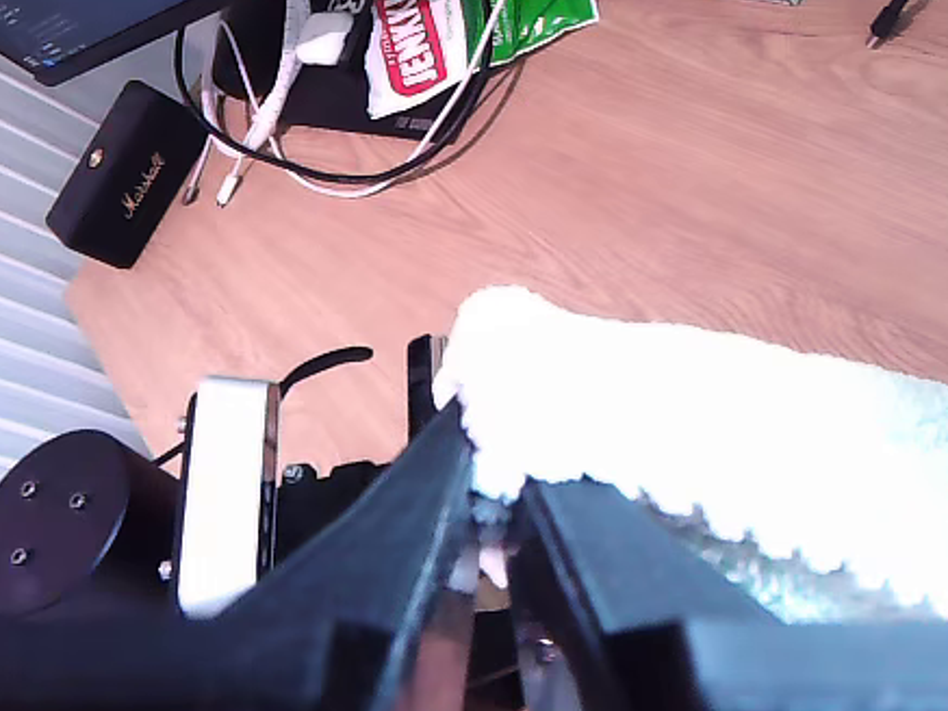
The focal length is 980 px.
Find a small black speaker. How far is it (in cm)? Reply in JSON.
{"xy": [139, 157], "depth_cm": 87.2}
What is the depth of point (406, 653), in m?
0.077
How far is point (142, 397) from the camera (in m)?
0.794
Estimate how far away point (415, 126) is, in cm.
67.6
